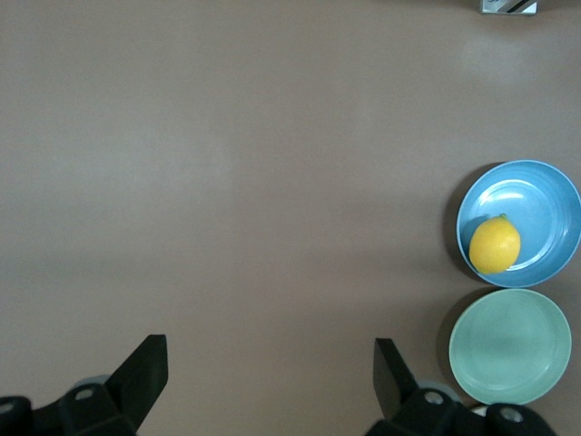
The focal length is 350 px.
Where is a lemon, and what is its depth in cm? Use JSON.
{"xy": [496, 246], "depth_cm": 49.9}
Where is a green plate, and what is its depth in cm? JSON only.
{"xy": [511, 345], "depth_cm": 57.1}
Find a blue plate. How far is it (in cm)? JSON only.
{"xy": [518, 223], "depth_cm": 55.3}
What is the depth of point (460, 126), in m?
0.538
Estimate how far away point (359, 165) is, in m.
0.540
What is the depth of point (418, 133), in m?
0.537
